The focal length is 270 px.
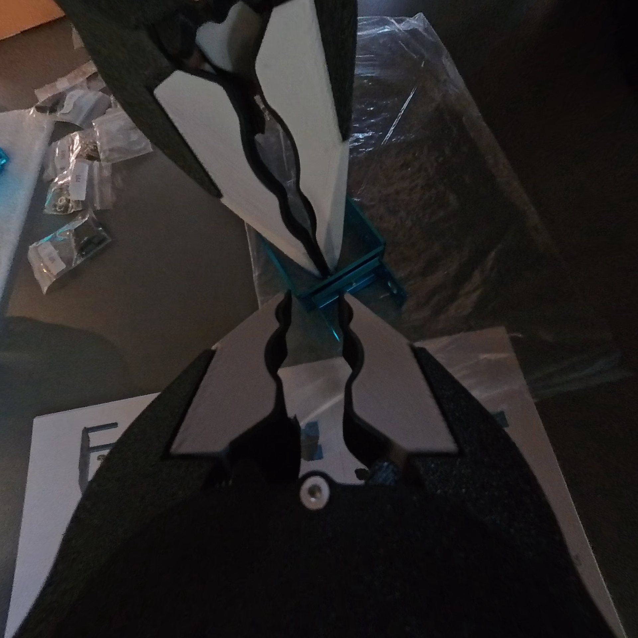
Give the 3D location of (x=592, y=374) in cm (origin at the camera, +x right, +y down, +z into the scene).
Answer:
(13.7, 2.8, 13.5)

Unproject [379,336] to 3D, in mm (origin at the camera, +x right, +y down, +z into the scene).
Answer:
(23, 6, 100)

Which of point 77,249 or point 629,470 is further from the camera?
point 77,249

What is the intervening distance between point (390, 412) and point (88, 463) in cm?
18.5

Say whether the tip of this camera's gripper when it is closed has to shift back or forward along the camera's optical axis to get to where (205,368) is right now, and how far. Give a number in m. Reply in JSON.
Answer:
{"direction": "back", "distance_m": 0.068}

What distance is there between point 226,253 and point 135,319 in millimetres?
75

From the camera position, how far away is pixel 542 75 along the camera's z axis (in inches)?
7.34

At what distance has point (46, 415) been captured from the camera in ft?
0.551

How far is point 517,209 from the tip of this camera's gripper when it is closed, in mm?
132

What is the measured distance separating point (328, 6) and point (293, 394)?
0.516ft

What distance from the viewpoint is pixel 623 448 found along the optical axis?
0.125m

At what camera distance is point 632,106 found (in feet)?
0.561

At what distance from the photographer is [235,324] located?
16.8cm

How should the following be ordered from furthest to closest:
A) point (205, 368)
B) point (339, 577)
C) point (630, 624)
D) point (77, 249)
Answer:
point (77, 249), point (630, 624), point (205, 368), point (339, 577)

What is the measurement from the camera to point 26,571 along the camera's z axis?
0.145 m

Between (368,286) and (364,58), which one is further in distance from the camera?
(364,58)

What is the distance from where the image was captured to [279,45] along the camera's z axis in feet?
0.293

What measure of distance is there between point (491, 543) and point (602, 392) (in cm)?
14.1

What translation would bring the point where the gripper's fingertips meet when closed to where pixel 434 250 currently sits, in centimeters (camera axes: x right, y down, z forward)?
(7.0, -2.8, 1.1)

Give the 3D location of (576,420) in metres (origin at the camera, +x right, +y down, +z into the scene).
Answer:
(0.125, 0.049, 0.130)

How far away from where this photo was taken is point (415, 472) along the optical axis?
0.203 feet

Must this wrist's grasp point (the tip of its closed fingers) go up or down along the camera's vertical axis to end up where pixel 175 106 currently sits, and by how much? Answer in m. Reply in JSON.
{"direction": "up", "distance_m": 0.065}

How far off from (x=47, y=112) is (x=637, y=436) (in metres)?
0.470

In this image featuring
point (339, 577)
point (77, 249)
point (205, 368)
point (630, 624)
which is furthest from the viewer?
point (77, 249)

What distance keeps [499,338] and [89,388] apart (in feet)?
0.812

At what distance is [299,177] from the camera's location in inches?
4.47

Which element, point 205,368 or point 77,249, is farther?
point 77,249
